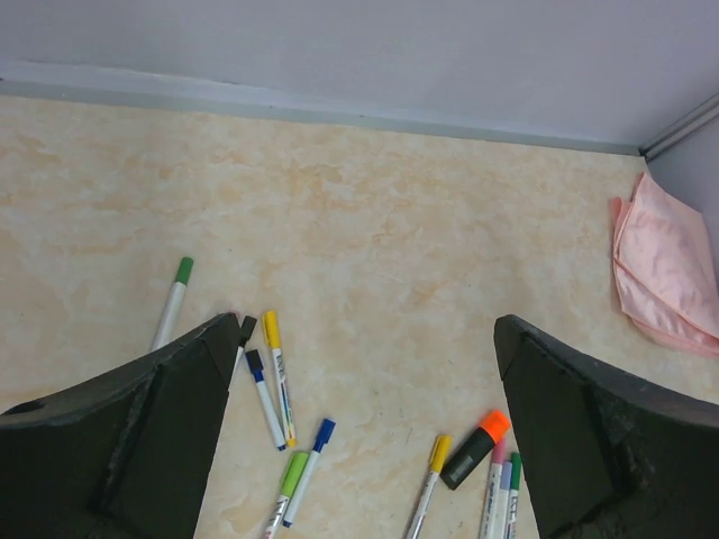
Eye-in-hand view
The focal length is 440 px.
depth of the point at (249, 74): 22.0 inches
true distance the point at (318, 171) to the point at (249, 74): 5.9 inches
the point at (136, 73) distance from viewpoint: 20.7 inches
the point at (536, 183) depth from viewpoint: 27.9 inches
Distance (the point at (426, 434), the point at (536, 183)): 17.4 inches
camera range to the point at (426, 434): 19.4 inches
